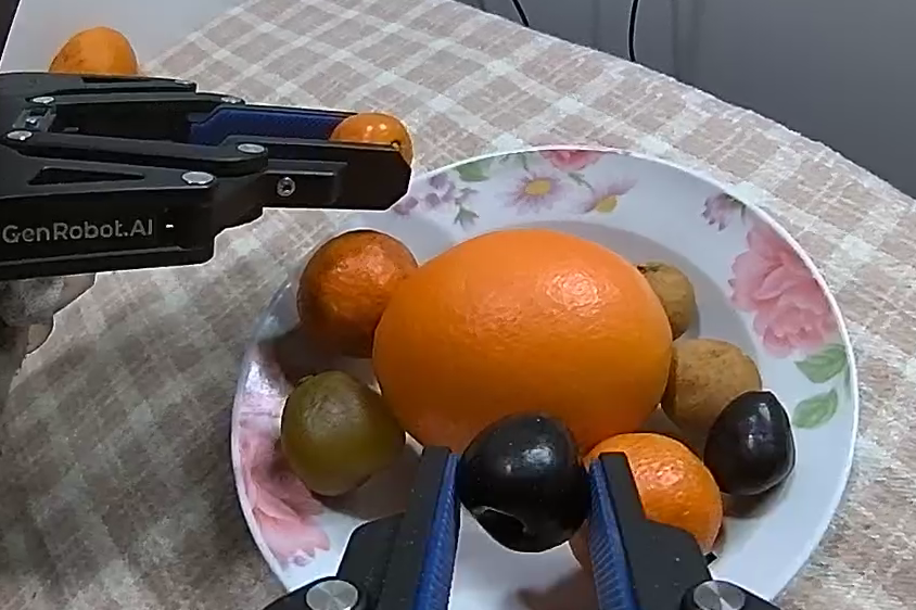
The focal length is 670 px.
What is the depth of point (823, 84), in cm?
40.8
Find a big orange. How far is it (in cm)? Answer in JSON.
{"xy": [523, 333], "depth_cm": 15.0}
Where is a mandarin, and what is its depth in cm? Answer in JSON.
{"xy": [355, 290], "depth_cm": 18.3}
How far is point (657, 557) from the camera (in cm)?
8.7
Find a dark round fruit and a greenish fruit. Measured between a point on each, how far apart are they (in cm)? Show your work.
Dark round fruit: pixel (525, 493), depth ≈ 10.9 cm
Greenish fruit: pixel (339, 431), depth ≈ 16.5 cm
Offset in the image plane ≈ 4.7 cm
Depth offset = 16.5 − 10.9 = 5.6 cm
Distance = √(offset in the image plane² + depth offset²) = √(4.7² + 5.6²) = 7.3 cm
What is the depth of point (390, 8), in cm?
39.8
